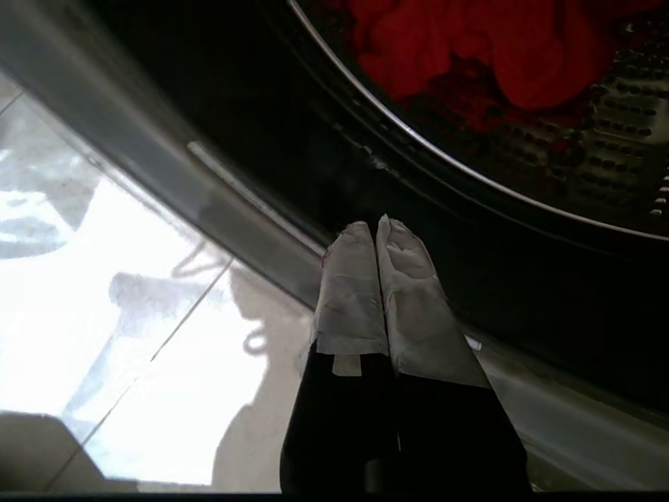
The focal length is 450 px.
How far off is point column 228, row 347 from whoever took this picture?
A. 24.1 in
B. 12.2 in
A

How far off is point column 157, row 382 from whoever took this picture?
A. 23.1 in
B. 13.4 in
A

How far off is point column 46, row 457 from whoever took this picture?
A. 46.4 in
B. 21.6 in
B

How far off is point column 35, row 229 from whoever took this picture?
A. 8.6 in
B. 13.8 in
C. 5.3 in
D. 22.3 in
D

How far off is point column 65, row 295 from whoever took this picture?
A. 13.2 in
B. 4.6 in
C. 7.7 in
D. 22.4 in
D

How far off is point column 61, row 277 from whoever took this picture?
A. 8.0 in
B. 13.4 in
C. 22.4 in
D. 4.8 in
C

